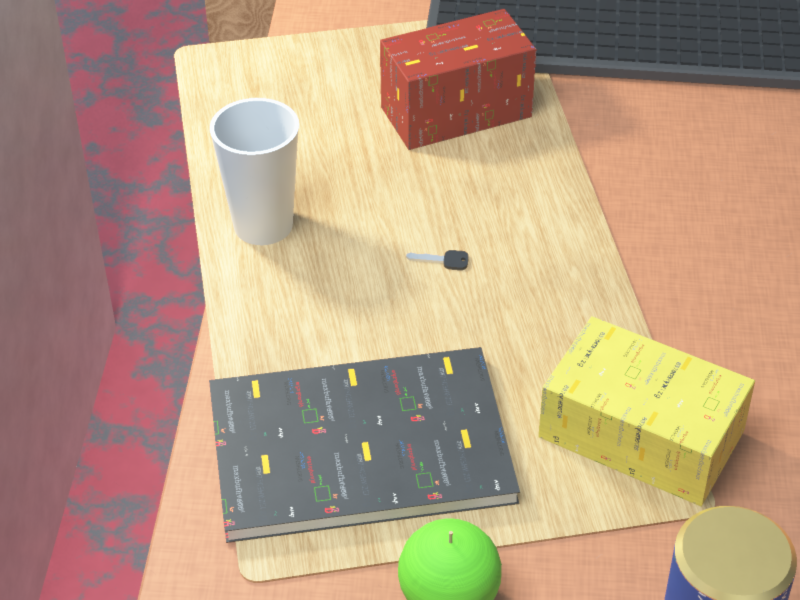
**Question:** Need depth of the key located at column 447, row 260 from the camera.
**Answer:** ~1.3 meters

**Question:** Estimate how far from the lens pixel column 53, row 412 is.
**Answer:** ~2.1 meters

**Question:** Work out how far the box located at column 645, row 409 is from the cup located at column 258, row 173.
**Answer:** ~0.4 meters

